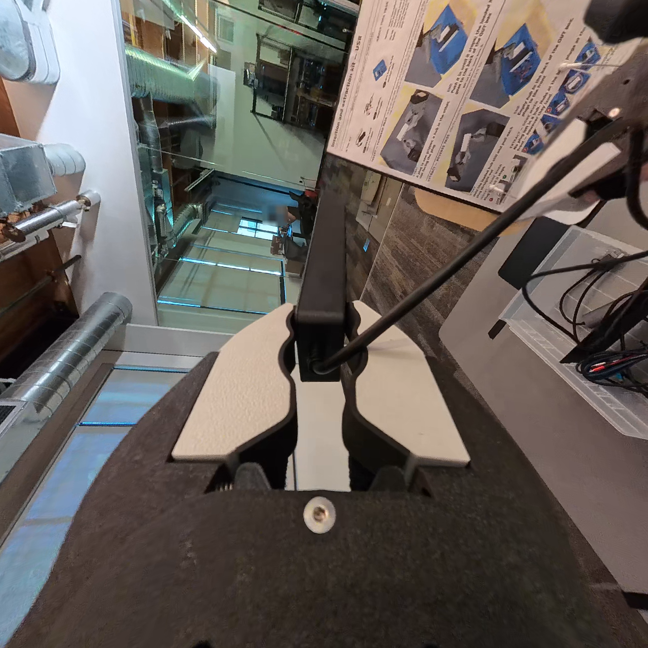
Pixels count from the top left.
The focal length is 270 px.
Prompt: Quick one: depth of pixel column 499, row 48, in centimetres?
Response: Around 42.5 centimetres

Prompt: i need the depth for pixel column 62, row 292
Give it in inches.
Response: Around 112.6 inches

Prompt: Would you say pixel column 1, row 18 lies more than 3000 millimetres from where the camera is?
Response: Nope

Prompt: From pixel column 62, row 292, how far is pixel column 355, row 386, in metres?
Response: Around 3.932 metres

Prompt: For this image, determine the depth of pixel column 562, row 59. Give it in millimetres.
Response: Around 418 millimetres

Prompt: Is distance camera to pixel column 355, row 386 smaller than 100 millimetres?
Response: Yep

